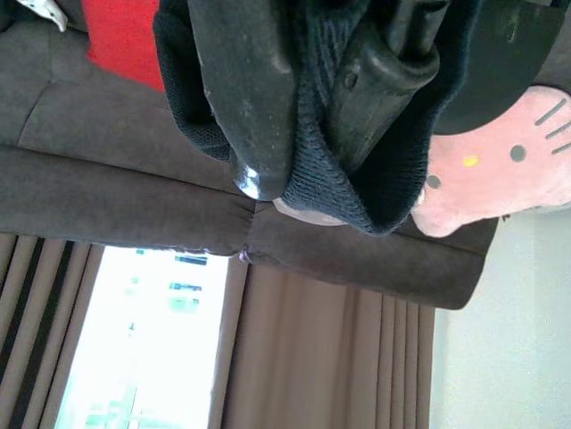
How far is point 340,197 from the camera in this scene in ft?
0.23

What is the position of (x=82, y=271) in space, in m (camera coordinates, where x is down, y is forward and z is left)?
(0.158, 1.109, 0.646)

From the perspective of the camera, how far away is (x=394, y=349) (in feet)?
4.37

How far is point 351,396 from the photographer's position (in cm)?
125.3

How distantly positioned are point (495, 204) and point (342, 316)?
630 millimetres

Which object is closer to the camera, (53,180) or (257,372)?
(53,180)

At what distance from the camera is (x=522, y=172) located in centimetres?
79.2

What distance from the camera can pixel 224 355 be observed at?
113.7 centimetres

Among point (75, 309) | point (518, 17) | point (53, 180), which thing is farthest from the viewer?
point (75, 309)

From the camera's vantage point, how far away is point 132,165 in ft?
2.96

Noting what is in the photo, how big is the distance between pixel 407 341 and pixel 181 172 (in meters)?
1.06

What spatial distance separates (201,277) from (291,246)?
0.41 meters

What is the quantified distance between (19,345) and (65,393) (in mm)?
199

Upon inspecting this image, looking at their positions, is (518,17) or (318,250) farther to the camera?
(318,250)

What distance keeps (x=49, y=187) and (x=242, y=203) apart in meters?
0.48

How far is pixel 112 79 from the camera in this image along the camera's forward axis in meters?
0.83

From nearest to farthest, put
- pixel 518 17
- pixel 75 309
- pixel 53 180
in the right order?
pixel 518 17
pixel 53 180
pixel 75 309

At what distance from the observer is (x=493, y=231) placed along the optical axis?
1131 mm

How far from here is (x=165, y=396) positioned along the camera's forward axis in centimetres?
114.0

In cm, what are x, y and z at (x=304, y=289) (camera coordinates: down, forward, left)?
(23.6, 123.0, -6.5)

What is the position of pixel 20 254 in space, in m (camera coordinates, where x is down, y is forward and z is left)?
(0.099, 1.049, 0.802)

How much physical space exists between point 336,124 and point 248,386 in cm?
119.6

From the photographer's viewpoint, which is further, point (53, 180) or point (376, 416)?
point (376, 416)
